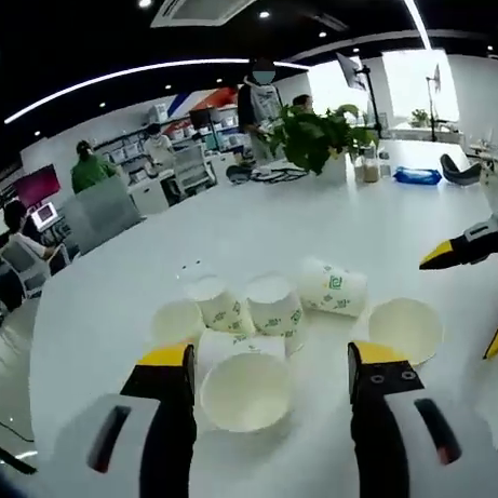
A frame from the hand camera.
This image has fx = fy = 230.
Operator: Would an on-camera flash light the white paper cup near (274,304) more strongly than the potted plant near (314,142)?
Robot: Yes
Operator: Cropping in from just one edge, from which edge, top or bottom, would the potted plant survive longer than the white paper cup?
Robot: Bottom
